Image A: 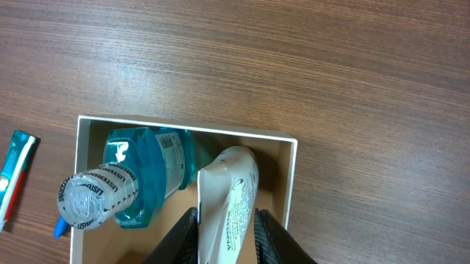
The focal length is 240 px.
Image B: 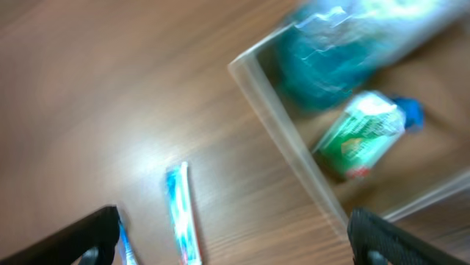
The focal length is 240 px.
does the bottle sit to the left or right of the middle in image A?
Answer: left
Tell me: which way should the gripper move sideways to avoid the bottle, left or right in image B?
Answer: left
